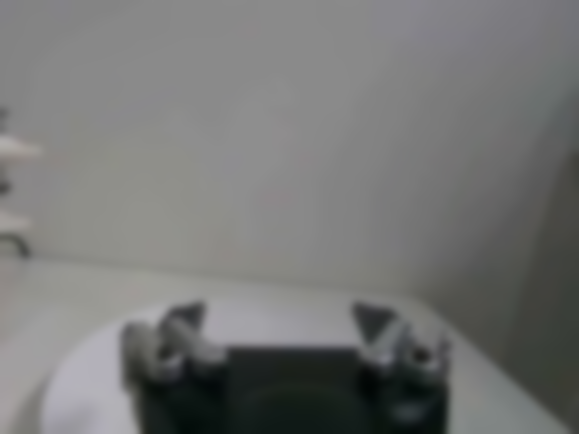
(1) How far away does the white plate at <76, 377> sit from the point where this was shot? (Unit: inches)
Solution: I'd estimate 11.1 inches.
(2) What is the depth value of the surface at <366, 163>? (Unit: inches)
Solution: Somewhere near 24.3 inches.
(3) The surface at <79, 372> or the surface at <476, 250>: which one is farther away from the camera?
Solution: Farther: the surface at <476, 250>
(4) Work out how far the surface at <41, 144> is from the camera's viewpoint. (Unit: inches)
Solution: 22.4 inches.
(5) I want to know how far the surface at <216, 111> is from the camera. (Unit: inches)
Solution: It's about 23.0 inches away.
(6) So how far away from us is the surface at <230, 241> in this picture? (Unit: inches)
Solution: Roughly 24.5 inches from the viewpoint.
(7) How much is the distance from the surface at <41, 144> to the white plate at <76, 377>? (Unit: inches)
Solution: Close to 17.1 inches.
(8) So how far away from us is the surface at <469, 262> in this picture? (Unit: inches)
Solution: About 26.2 inches.
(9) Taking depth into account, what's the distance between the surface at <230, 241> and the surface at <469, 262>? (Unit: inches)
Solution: Approximately 15.8 inches.
